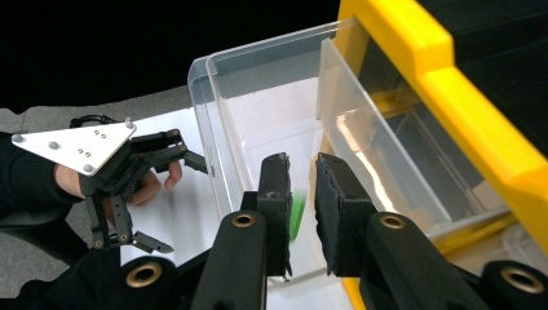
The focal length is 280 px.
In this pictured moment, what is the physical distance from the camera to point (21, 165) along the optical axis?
0.329 metres

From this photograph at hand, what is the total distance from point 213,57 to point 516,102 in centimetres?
12.9

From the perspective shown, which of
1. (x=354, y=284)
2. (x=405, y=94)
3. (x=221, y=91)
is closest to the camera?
(x=221, y=91)

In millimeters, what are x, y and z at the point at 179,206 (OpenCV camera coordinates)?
(-141, 76, 416)

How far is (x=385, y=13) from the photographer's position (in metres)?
0.123

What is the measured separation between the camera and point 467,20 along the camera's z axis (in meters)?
0.115

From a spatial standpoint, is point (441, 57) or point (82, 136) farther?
point (82, 136)

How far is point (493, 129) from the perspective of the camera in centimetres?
9.6

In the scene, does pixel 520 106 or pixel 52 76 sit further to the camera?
pixel 52 76

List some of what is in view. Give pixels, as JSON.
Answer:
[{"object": "open drawer", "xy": [272, 129]}]

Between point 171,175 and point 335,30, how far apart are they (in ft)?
0.849

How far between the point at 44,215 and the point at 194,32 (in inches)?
32.12

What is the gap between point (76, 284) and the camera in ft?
1.424

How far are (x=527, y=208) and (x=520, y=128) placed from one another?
0.097 ft

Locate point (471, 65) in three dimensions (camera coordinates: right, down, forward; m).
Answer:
(0.080, -0.036, 0.113)

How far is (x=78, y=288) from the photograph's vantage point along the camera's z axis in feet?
1.411

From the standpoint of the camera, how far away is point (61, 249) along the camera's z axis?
0.520m

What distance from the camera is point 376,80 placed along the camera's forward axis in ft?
0.657
